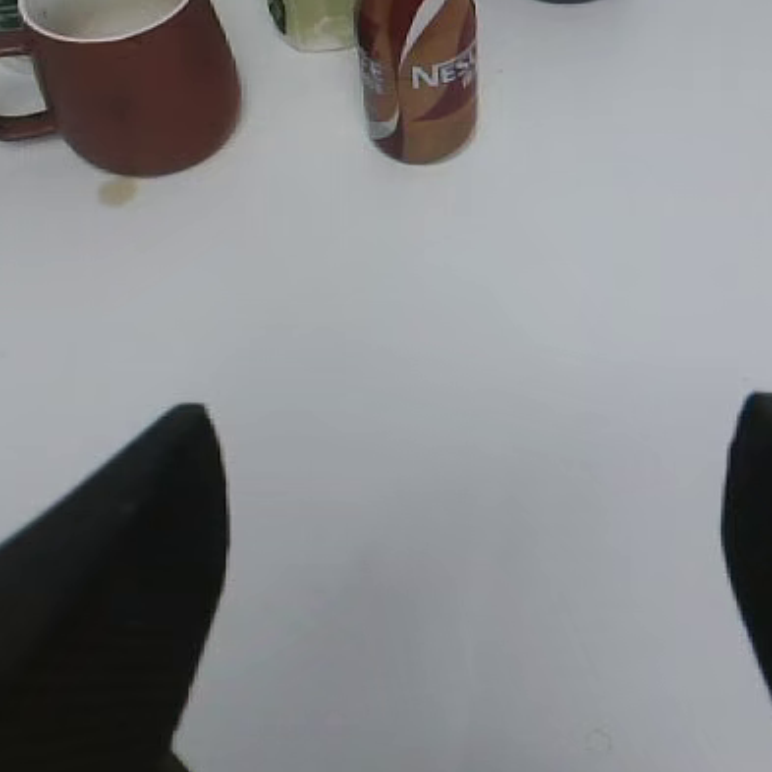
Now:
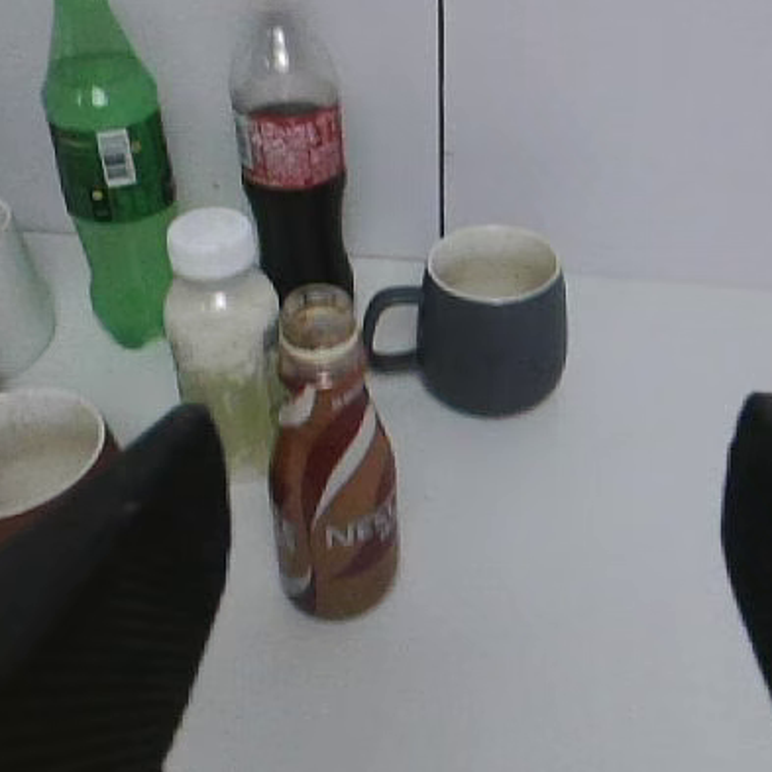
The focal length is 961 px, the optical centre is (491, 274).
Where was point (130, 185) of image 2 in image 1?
out of view
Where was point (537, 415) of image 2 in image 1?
[610, 1]
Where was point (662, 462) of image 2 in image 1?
[734, 46]
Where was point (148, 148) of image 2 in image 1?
out of view
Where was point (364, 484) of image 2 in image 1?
[448, 27]
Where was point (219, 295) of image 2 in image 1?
out of view
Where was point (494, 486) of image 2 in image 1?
[566, 63]
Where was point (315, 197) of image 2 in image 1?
out of view
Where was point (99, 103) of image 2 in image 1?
out of view
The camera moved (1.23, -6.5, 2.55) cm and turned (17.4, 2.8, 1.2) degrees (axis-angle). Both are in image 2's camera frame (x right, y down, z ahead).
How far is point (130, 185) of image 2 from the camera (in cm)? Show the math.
Same point in image 1: out of view, so can't triangulate
Estimated depth: about 54.6 cm
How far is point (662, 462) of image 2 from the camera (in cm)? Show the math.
Same point in image 1: (734, 46)
Lens distortion: small
Without the rotation = (734, 46) rotated by (-17.4, -2.8, -1.2) degrees = (677, 339)
Parallax in y = 339 - 462 = -123 px
Pixels from centre = 339 - 274 = 65 px
Depth = (focal length * move down - pixels from centre * move ahead) / parallax = (961 * (-6.5) - 65 * 2.55) / (-123) = (-6246.5 - 165.75) / (-123) = -6412.25 / (-123) = 52.1 cm
